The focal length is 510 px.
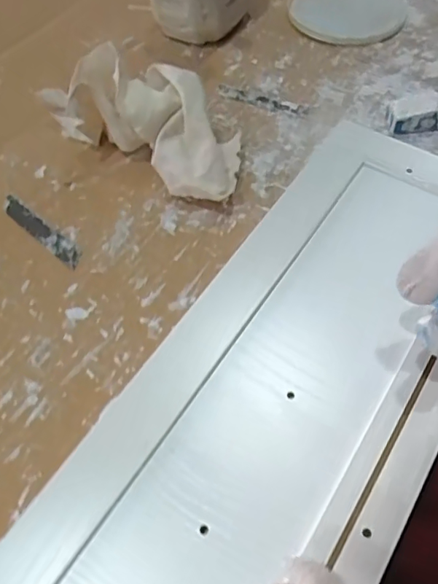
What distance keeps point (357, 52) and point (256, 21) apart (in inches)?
4.67

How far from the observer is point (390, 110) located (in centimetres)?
46.1

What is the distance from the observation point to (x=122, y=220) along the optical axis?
1.357ft

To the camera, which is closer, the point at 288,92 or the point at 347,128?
the point at 347,128

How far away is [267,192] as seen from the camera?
0.425 m

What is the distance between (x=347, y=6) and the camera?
559mm

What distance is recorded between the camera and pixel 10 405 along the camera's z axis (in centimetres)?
33.0

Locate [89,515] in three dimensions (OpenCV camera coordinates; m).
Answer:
(-0.074, 0.127, 0.285)

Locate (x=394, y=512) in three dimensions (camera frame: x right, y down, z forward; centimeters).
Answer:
(9.7, 12.2, 27.6)

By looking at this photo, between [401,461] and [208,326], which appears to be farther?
[208,326]

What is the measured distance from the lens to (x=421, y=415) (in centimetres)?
30.5

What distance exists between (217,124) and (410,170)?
0.177 meters

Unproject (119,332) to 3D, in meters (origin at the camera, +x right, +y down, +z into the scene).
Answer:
(-0.070, 0.029, 0.355)

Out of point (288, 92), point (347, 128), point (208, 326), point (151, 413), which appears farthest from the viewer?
point (288, 92)

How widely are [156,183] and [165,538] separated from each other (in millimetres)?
276

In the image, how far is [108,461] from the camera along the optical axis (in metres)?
0.305

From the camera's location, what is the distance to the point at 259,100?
49.0 centimetres

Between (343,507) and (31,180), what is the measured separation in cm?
35.4

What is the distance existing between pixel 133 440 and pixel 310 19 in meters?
0.473

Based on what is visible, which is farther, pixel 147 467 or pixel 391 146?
pixel 391 146

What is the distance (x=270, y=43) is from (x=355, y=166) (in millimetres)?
204

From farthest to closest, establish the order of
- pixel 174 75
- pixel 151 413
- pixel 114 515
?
pixel 174 75
pixel 151 413
pixel 114 515

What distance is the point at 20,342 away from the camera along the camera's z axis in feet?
1.164
